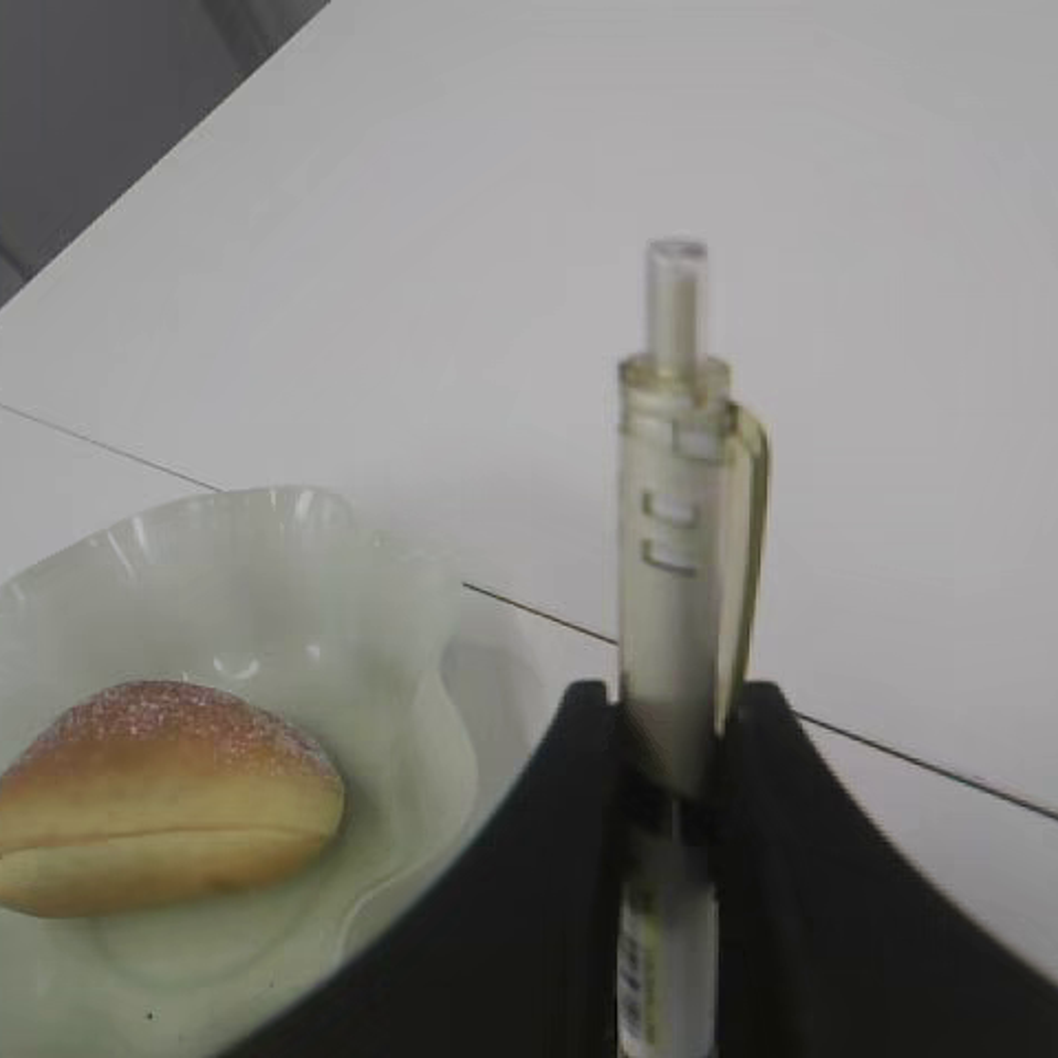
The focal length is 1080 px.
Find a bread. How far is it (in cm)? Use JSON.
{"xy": [166, 792], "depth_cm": 31.0}
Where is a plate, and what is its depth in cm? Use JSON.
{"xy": [263, 596], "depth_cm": 39.2}
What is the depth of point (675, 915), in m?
0.117
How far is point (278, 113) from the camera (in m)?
0.685
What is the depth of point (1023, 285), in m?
0.430
